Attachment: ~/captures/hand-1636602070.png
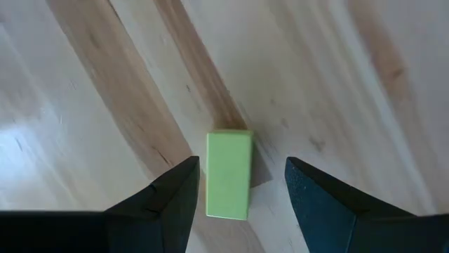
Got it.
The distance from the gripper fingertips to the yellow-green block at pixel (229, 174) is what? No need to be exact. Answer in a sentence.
Right now, the yellow-green block at pixel (229, 174) is 4 centimeters from the gripper tips.
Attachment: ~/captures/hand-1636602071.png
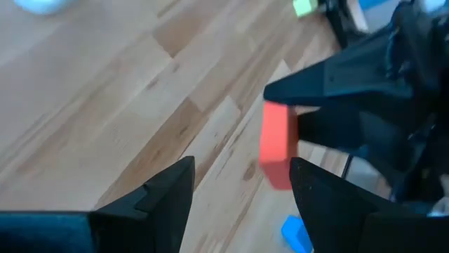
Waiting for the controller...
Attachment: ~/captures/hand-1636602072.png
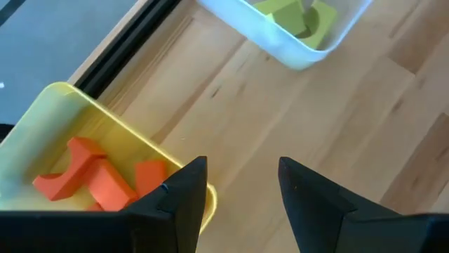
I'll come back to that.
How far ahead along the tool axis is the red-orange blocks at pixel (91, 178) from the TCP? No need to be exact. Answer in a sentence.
In the pointing direction, the distance still to close between the jaws and the red-orange blocks at pixel (91, 178) is 11 centimeters.
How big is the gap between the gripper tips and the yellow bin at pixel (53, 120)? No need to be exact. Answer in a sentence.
The Euclidean distance from the gripper fingertips to the yellow bin at pixel (53, 120) is 23 centimeters.
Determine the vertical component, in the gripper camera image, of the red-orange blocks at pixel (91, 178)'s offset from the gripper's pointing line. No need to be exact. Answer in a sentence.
On the wrist cam picture, the red-orange blocks at pixel (91, 178) is away from where the fingers aim, vertically, by 7 centimeters down.
